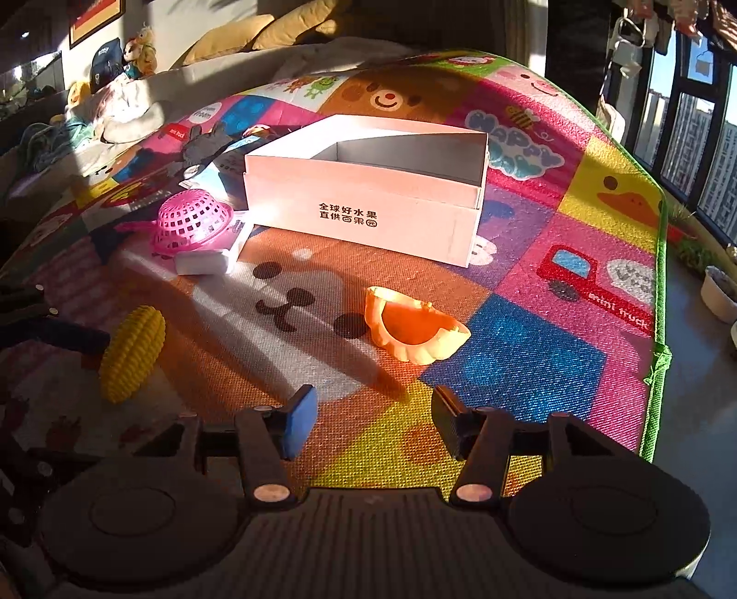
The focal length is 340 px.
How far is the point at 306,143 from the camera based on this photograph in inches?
13.53

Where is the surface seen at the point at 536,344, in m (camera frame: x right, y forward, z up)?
(0.105, 0.203, -0.021)

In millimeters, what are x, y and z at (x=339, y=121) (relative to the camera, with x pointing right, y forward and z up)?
(-43, 387, 239)

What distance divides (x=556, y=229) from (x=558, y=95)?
0.311 metres

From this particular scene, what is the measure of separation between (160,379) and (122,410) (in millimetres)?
31

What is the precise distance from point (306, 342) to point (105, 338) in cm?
14.4

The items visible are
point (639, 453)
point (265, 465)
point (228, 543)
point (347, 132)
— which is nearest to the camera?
point (228, 543)

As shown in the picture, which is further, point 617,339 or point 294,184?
point 294,184

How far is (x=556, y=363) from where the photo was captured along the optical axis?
0.191m

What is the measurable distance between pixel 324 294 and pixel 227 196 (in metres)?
0.166

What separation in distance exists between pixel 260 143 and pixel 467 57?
1.543 feet

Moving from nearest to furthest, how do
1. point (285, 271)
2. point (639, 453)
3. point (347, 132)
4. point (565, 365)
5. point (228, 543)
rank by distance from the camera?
point (228, 543), point (639, 453), point (565, 365), point (285, 271), point (347, 132)

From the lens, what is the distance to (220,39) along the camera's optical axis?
0.974 metres

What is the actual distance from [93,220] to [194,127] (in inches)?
6.99

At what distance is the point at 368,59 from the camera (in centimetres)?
76.7

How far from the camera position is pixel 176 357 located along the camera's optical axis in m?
0.185

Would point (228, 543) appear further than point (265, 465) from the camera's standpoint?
No

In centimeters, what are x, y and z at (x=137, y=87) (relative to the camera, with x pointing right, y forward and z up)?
(-114.2, 110.4, 108.7)

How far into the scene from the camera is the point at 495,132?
1.352 feet

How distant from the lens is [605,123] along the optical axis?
39.29 inches

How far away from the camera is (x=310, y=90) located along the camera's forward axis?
19.41 inches

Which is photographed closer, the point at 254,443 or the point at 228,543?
the point at 228,543

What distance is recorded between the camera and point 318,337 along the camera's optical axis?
203 millimetres
